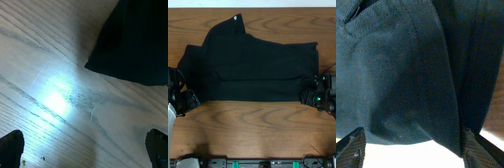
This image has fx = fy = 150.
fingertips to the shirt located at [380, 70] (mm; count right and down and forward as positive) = (-23, -33, 35)
